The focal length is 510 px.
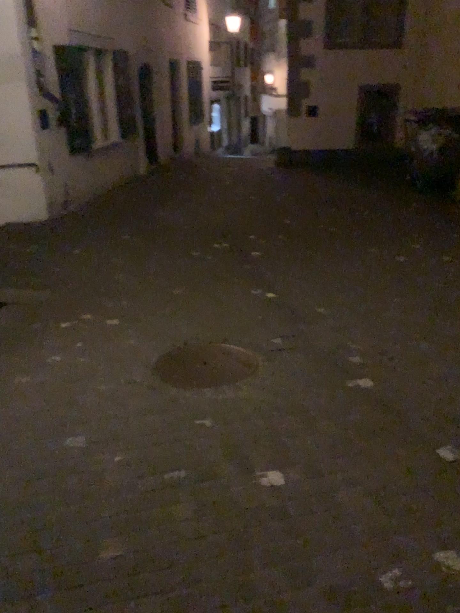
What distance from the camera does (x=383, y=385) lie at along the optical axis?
3.04 m

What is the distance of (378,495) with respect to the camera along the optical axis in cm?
209

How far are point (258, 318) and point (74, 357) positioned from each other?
149 cm

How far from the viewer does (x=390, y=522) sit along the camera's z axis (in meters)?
1.94

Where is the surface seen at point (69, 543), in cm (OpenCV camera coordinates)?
(-58, 89, 187)

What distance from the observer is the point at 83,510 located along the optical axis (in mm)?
2039

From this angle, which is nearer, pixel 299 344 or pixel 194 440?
pixel 194 440

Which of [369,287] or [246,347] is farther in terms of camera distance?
[369,287]

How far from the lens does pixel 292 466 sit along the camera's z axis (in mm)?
2297

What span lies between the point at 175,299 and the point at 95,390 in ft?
5.87

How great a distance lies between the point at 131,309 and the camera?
15.0 feet

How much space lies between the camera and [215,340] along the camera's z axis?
3830 millimetres

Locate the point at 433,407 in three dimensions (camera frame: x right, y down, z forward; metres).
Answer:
(1.11, 0.58, 2.78)

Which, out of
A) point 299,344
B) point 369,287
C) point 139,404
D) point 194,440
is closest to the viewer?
point 194,440

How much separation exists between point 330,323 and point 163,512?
235 centimetres

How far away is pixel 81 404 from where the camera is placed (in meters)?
2.91

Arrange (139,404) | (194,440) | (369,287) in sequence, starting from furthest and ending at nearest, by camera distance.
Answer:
(369,287) > (139,404) > (194,440)

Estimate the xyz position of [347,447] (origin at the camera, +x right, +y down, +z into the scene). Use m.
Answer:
(0.56, 0.70, 2.43)

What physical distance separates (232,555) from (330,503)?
0.49m

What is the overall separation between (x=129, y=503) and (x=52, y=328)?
2498mm

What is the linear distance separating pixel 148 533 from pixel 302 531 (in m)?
0.57

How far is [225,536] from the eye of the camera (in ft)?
6.18
